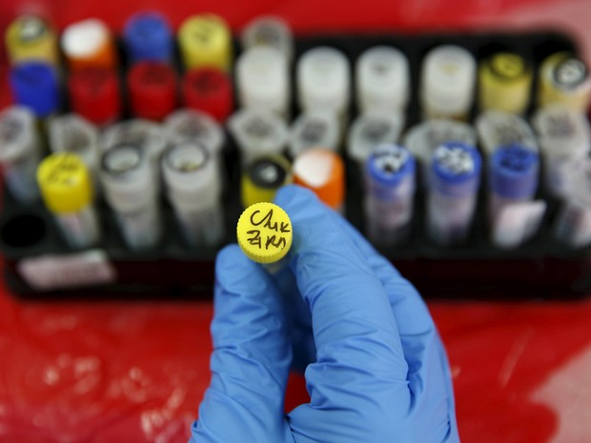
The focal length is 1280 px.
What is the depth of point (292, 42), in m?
0.330
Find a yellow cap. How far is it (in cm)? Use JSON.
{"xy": [264, 232], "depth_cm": 24.4}
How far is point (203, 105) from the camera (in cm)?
30.9
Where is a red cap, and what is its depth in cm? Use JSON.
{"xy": [152, 90], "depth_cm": 30.8}
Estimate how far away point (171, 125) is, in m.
0.309
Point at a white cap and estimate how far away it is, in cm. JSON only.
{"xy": [447, 81], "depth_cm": 30.7}
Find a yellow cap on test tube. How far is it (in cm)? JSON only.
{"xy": [64, 183], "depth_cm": 28.7}
